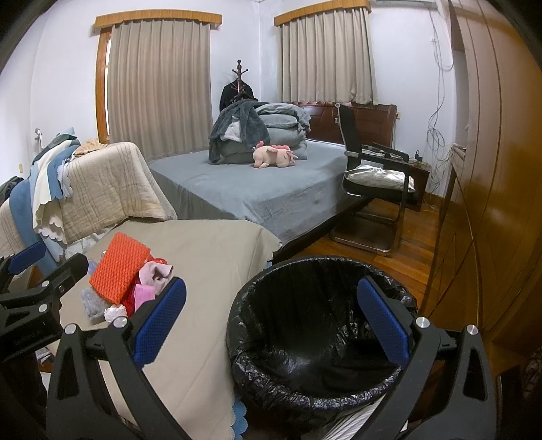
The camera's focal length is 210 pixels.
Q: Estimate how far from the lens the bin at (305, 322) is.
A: ~44.3 cm
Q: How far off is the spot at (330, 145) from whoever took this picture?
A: ~221.5 cm
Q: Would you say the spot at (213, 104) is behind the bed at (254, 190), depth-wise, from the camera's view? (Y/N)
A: Y
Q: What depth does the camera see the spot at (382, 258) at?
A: ~121.0 cm
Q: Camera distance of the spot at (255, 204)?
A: ~93.2 cm
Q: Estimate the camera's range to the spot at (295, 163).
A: ~153.0 cm
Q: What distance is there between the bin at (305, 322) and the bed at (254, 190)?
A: ~70.9 cm
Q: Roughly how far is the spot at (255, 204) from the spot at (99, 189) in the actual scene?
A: ~66.8 cm
